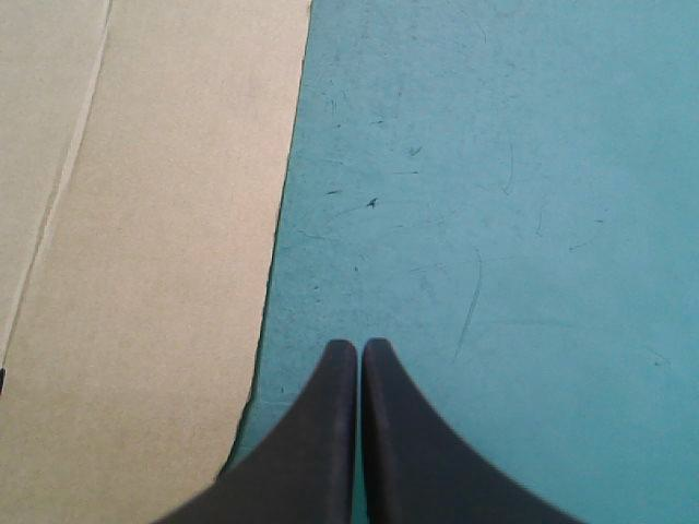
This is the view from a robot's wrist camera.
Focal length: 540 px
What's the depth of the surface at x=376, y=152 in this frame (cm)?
25.2 cm.
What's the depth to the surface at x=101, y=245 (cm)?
23.1 cm.
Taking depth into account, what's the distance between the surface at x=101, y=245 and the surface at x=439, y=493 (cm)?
20.5 cm.
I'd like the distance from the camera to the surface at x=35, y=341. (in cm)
22.0 cm.
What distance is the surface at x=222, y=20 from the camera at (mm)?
258 mm.
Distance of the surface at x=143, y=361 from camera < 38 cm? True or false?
True.
